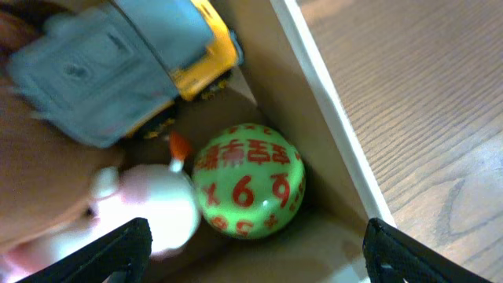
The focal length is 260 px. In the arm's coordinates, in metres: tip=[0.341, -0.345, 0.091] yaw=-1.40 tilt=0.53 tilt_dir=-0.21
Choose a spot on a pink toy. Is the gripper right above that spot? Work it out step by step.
Pink toy: at (151, 195)
Going straight down, the gripper lands at: (236, 210)
Gap right in the image ≈ -0.044 m
Gap up in the image ≈ 0.006 m
Image right, in the arm's axes = (cos(yaw), sin(yaw)) = (cos(-1.40), sin(-1.40)) = (0.170, -0.985)
Image up, in the arm's axes = (-sin(yaw), cos(yaw)) = (0.985, 0.170)
Move = gap right * image right + gap up * image up = -0.044 * (0.170, -0.985) + 0.006 * (0.985, 0.170) = (-0.002, 0.044) m
Target = tip + move = (0.341, -0.345) + (-0.002, 0.044) = (0.339, -0.301) m
Length of the move = sqrt((-0.002)^2 + 0.044^2) = 0.044 m
Lined up (within 0.02 m)? 0.044 >= 0.02, so no
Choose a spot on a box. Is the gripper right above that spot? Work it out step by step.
Box: at (292, 79)
Going straight down, the gripper lands at: (236, 210)
Gap right in the image ≈ 0.020 m
Gap up in the image ≈ 0.061 m
Image right, in the arm's axes = (cos(yaw), sin(yaw)) = (cos(-1.40), sin(-1.40)) = (0.170, -0.985)
Image up, in the arm's axes = (-sin(yaw), cos(yaw)) = (0.985, 0.170)
Move = gap right * image right + gap up * image up = 0.020 * (0.170, -0.985) + 0.061 * (0.985, 0.170) = (0.063, -0.009) m
Target = tip + move = (0.341, -0.345) + (0.063, -0.009) = (0.404, -0.354) m
Length of the move = sqrt(0.063^2 + (-0.009)^2) = 0.064 m
Lined up (within 0.02 m)? 0.064 >= 0.02, so no
